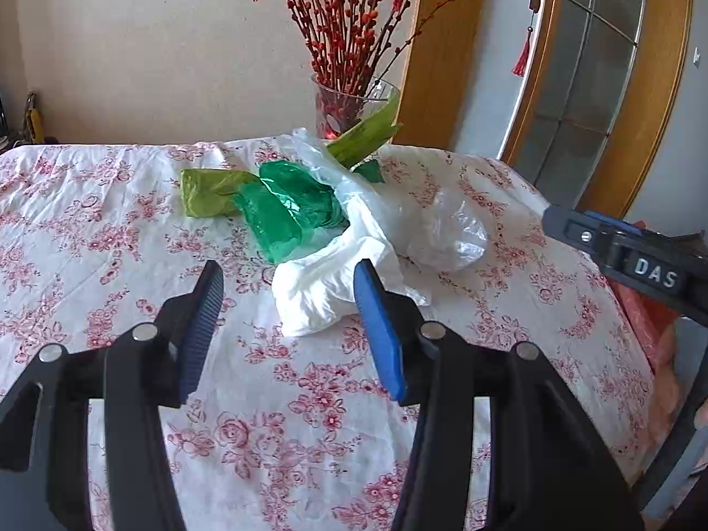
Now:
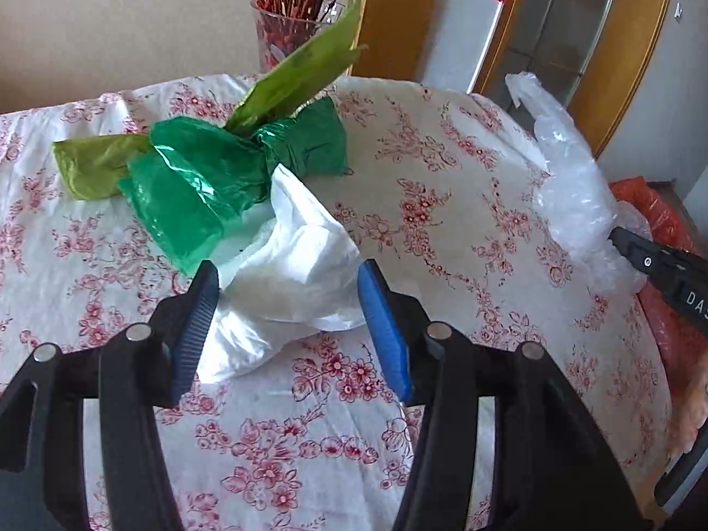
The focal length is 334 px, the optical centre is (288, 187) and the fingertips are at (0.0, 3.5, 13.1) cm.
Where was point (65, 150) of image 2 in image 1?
[192, 175]
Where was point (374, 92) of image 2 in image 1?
[408, 157]
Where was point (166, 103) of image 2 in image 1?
[252, 155]
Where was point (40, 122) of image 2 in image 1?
[147, 156]
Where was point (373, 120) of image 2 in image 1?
[406, 178]
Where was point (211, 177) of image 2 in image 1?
[298, 201]
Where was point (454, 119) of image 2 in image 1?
[470, 178]
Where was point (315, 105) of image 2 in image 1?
[365, 165]
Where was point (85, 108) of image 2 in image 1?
[187, 150]
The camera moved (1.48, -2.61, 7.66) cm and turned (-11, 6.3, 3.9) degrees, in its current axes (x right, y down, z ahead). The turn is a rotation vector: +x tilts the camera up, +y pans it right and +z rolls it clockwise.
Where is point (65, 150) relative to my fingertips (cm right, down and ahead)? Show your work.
Same point in image 1: (192, 175)
Lens distortion: too large to triangulate
Depth by eye: about 13.6 cm
Right of the camera: about -10.9 cm
Down from the camera: about -1.8 cm
Offset = (right, down, depth) - fingertips = (-10.9, -1.8, 13.6) - (0.0, 3.5, 13.1) = (-10.9, -5.3, 0.5) cm
Between the fingers? no
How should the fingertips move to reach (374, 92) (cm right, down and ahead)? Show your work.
Same point in image 1: (408, 157)
Lens distortion: small
With the camera's turn undone = (408, 157) rotated by (11, -6.3, -3.9) degrees = (367, 85)
Parallax in x = 367 - 374 = -7 px, too small to triangulate
Depth by eye: about 25.9 cm
Right of the camera: about 7.0 cm
Down from the camera: about -7.7 cm
Offset = (right, down, depth) - fingertips = (7.0, -7.7, 25.9) - (0.0, 3.5, 13.1) = (7.0, -11.2, 12.8) cm
Between the fingers? no
